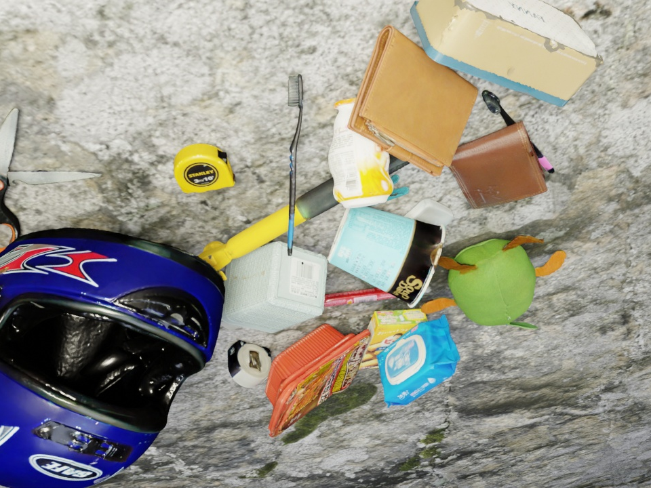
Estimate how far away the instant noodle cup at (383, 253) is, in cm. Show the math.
Opposite edges: (434, 200), (395, 297)
Real size ≈ 12.7 cm
Apparent size = √((434 − 395)² + (297 − 200)²) = 105 px
Focal length ≈ 620 px
Distance = focal length × real size / apparent size = 620 × 12.7 / 105 = 75.0 cm
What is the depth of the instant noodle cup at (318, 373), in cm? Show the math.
Opposite edges: (269, 400), (369, 331)
Real size ≈ 18.9 cm
Apparent size = √((369 − 269)² + (400 − 331)²) = 121 px
Distance = focal length × real size / apparent size = 620 × 18.9 / 121 = 96.8 cm
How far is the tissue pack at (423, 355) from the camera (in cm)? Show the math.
Opposite edges: (381, 384), (452, 339)
Real size ≈ 13.1 cm
Apparent size = √((452 − 381)² + (384 − 339)²) = 84 px
Distance = focal length × real size / apparent size = 620 × 13.1 / 84 = 96.7 cm
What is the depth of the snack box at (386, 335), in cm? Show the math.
Opposite edges: (360, 368), (421, 311)
Real size ≈ 13.9 cm
Apparent size = √((421 − 360)² + (368 − 311)²) = 83 px
Distance = focal length × real size / apparent size = 620 × 13.9 / 83 = 103.8 cm
